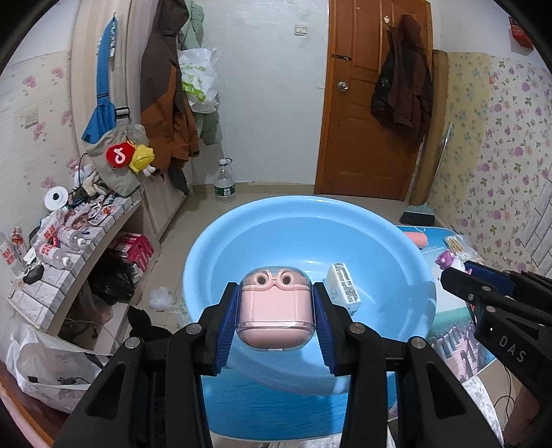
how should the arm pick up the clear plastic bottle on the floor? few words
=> Grip gently around the body, keep upright
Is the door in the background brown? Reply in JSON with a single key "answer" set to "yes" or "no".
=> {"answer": "yes"}
What depth does the camera see the carton seen at x=343, y=288 at? (in cm)
=> Roughly 22 cm from the viewpoint.
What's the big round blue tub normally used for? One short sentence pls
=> It's normally used for holding water to wash things.
Tell me the distance from the viewpoint to the spot seen at x=276, y=314. (in cm)
=> Maybe 10 cm.
